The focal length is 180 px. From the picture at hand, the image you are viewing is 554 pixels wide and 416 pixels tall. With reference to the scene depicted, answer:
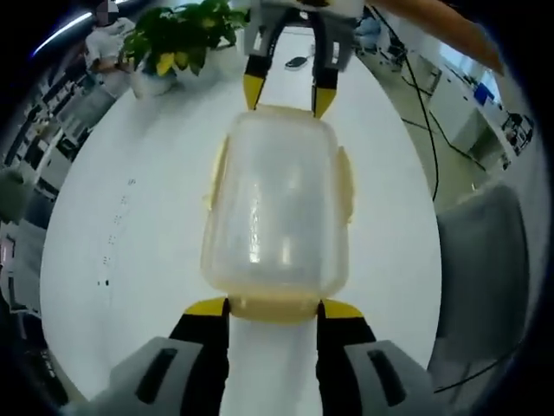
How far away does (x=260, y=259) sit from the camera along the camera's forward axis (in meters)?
0.130

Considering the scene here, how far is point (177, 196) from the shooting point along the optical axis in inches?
10.83

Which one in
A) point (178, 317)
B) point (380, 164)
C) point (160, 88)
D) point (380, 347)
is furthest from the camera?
point (160, 88)

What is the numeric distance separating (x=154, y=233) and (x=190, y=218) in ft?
0.237

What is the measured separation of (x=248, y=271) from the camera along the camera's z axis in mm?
127

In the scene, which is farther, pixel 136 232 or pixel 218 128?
pixel 218 128

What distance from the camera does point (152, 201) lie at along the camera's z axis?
275 millimetres

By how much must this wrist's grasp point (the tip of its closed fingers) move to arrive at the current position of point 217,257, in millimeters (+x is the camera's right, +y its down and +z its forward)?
(-40, -18, 6)

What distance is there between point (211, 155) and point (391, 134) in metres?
0.376

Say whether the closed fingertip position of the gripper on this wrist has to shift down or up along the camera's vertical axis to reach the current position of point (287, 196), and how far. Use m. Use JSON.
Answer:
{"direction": "up", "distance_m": 0.065}

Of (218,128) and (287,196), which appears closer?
(287,196)

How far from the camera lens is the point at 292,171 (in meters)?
0.152

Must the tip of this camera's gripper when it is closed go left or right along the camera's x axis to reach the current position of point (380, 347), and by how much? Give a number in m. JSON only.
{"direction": "right", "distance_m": 0.046}

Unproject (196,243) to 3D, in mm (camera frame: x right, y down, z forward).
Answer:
(-111, 42, 243)

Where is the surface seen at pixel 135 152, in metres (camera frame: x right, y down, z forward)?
(-0.346, -0.156, 0.336)

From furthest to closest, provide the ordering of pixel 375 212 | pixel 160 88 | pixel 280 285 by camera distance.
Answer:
pixel 160 88 → pixel 375 212 → pixel 280 285

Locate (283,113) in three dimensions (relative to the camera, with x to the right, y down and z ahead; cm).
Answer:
(0.9, -10.7, 17.1)

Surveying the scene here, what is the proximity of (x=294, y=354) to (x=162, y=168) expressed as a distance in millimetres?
385

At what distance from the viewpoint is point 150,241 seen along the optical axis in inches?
9.71

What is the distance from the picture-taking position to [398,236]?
0.756ft

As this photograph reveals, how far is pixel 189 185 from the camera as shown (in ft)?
0.925

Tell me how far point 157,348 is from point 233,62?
585mm

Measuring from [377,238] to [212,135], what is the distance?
34.7 centimetres

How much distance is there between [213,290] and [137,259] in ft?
0.501

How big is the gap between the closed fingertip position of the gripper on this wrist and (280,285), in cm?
0.7

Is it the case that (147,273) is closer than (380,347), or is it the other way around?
(380,347)

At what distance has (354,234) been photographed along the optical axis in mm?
237
